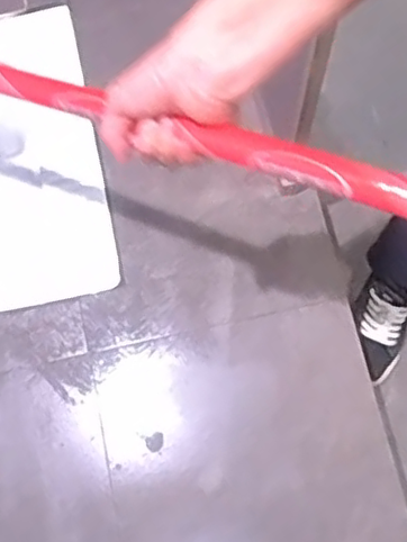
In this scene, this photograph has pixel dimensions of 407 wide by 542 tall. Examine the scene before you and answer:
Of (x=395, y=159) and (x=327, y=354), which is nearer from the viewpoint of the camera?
(x=327, y=354)

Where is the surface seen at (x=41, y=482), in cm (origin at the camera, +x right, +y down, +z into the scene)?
(-24.8, 32.3, 106.7)

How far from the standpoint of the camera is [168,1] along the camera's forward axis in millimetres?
1314

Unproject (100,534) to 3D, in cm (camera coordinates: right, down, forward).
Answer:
(-15.2, 38.8, 104.1)

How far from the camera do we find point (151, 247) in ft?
3.71

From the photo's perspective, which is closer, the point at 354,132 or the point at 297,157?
the point at 297,157

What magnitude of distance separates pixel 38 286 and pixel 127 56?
18.96 inches

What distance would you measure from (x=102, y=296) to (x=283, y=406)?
12.89 inches

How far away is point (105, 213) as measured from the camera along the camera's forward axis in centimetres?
115.5

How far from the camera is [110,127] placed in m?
0.51

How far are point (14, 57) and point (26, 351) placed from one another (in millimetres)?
552

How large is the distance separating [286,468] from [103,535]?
11.26 inches

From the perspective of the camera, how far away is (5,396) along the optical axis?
1.09 m

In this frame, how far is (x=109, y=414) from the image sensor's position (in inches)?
42.23

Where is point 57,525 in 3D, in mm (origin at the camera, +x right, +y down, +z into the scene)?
(-218, 380, 1051)

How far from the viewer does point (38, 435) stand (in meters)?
1.08

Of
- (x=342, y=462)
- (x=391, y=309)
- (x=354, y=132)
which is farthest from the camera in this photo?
(x=354, y=132)

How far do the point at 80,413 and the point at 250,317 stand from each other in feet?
0.98

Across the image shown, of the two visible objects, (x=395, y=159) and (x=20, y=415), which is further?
(x=395, y=159)

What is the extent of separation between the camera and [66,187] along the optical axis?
1.16 m

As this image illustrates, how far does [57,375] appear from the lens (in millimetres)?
1090

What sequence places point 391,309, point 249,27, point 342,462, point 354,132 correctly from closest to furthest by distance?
point 249,27 → point 342,462 → point 391,309 → point 354,132

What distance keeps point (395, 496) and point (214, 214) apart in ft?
1.64
